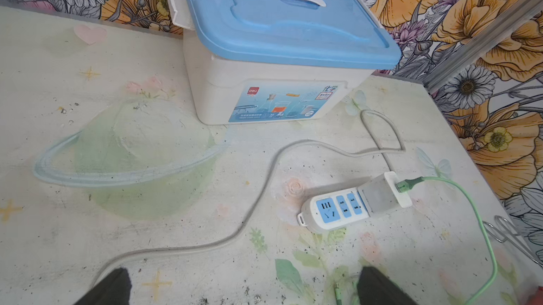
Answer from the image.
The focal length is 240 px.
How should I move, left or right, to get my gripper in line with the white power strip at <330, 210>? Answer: Right
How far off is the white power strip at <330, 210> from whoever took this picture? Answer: Approx. 37.2 centimeters
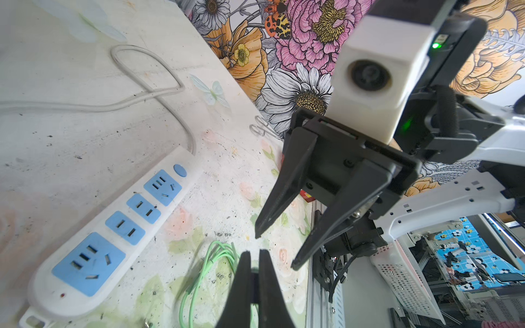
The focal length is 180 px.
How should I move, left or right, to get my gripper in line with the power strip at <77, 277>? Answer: Left
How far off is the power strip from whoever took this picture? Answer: Approx. 14.6 centimeters
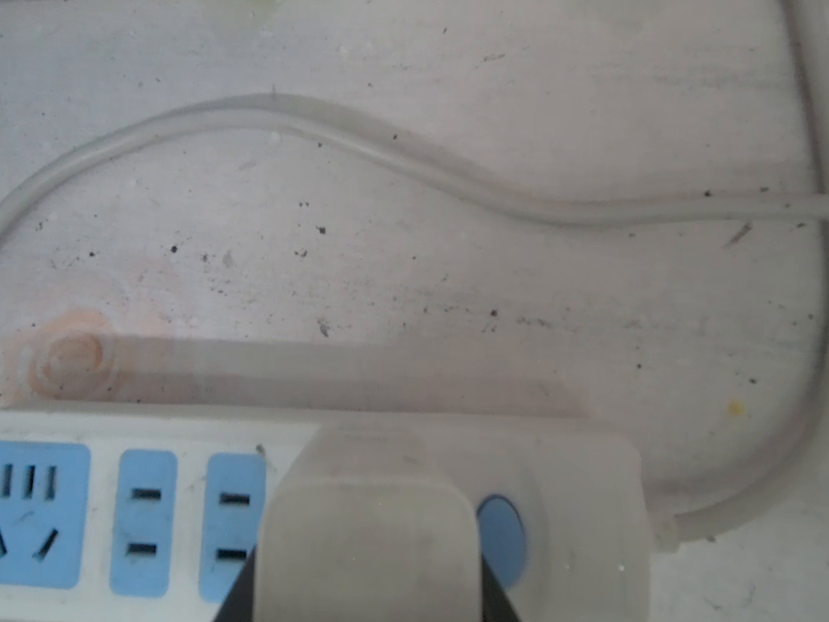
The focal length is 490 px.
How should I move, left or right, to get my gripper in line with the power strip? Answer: Left
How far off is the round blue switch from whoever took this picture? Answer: Approx. 12.2 centimeters
